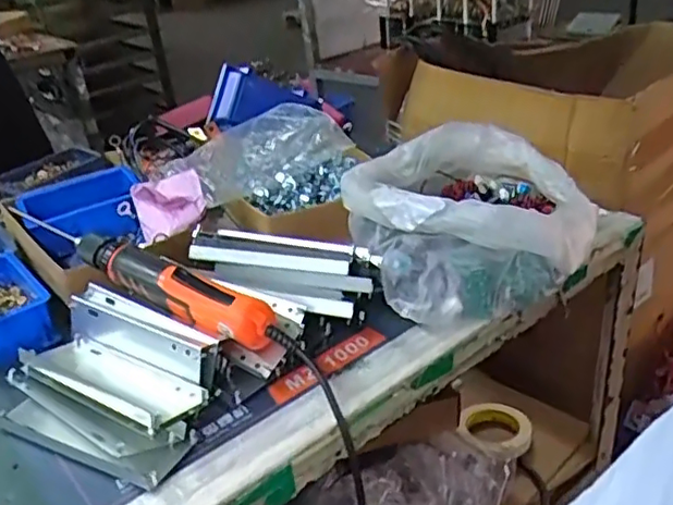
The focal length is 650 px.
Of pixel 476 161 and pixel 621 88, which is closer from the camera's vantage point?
pixel 476 161

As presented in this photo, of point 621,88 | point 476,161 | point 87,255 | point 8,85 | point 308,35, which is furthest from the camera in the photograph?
point 308,35

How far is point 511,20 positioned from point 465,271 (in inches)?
80.69

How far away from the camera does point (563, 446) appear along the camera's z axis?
972mm

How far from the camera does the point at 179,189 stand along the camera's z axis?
0.755 m

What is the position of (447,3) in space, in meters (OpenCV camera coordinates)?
(0.446, -1.005, 2.615)

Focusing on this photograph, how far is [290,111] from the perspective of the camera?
0.910 m

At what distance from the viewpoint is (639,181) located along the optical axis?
1.023 metres

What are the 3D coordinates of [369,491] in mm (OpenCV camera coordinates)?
(39, 278, 753)

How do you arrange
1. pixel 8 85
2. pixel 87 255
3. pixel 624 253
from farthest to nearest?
pixel 8 85 > pixel 624 253 > pixel 87 255

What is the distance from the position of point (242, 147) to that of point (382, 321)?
0.341 m

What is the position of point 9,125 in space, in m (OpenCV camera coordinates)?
(-0.640, -0.248, 1.268)

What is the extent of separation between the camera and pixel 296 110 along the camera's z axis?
0.911 metres

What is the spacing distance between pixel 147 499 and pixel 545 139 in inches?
35.43

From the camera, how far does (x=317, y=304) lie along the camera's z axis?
2.014 feet

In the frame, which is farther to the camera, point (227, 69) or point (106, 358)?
point (227, 69)

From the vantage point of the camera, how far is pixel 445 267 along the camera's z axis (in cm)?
62.7

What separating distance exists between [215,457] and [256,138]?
474 millimetres

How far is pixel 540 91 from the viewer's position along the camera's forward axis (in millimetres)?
1026

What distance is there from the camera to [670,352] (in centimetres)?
125.9

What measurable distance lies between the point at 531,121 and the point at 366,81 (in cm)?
145.4

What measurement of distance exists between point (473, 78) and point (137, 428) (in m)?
0.846

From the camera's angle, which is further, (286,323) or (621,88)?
(621,88)
